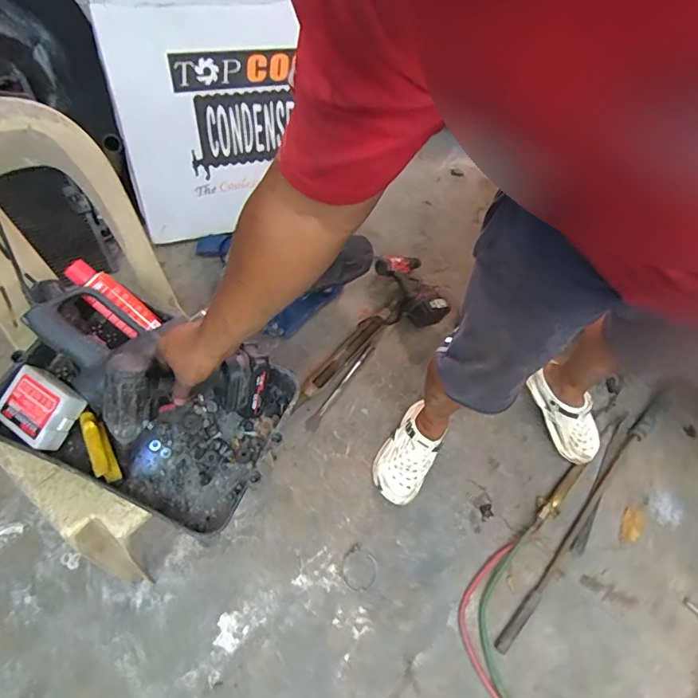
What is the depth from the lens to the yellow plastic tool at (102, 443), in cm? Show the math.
Edges: (84, 411), (111, 483)
Real size parallel to the image plane ≈ 11.3 cm
Size in the image = sqrt((111 - 84)^2 + (483 - 411)^2) = 77 px
Focal length ≈ 470 px
Depth = focal length * real size / size in the image = 470 * 11.3 / 77 = 69.0 cm
